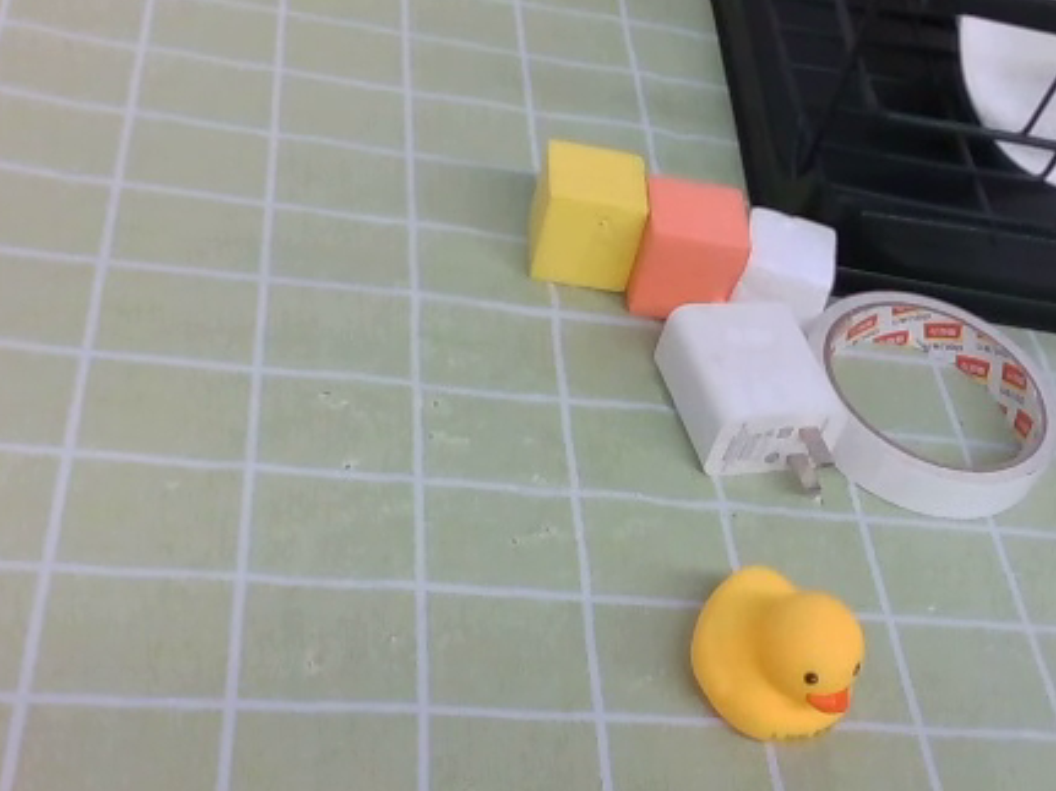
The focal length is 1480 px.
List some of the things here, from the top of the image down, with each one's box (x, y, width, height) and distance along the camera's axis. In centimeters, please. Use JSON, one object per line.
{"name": "yellow block", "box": [529, 140, 120, 151], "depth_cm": 49.5}
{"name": "orange block", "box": [627, 176, 125, 142], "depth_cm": 49.6}
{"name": "small white cube", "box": [733, 208, 102, 118], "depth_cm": 51.5}
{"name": "small white cube", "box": [654, 301, 194, 174], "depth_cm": 46.9}
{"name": "yellow rubber duck", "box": [691, 566, 171, 176], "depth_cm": 39.4}

